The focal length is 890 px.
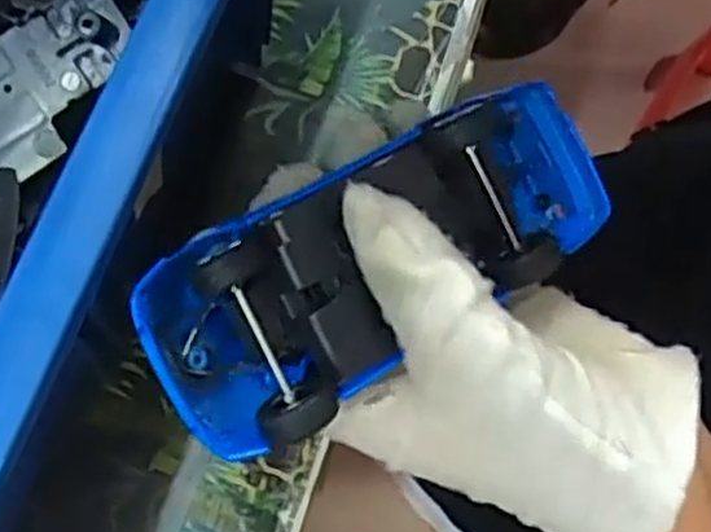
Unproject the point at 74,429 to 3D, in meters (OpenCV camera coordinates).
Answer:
(-0.094, 0.054, 0.297)

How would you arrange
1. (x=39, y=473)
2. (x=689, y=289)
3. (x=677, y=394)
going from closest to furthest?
(x=677, y=394)
(x=39, y=473)
(x=689, y=289)

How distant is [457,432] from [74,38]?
151mm

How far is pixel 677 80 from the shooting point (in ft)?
3.588

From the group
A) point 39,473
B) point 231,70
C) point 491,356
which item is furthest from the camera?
point 231,70

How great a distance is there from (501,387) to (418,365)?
0.070 ft

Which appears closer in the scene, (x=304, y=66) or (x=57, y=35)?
(x=57, y=35)

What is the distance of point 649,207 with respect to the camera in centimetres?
68.7

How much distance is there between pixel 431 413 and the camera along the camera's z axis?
0.225 meters

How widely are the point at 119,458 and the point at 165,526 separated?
26 mm

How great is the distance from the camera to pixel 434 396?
22.2cm

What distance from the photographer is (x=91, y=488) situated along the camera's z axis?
11.53 inches

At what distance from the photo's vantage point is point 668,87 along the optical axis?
1096 mm

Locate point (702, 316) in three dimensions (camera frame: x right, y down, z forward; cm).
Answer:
(26.8, 3.8, 70.9)

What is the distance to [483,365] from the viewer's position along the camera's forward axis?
0.210 metres

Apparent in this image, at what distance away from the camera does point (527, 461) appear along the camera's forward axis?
0.225m

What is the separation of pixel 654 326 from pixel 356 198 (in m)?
0.569

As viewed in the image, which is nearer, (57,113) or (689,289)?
(57,113)

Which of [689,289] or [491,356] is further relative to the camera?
[689,289]

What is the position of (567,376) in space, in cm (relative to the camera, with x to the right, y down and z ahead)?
(5.0, 2.6, 21.7)

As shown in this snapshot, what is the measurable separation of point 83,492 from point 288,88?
16.1 cm

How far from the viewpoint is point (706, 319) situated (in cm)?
70.8

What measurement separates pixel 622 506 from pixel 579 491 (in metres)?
0.011
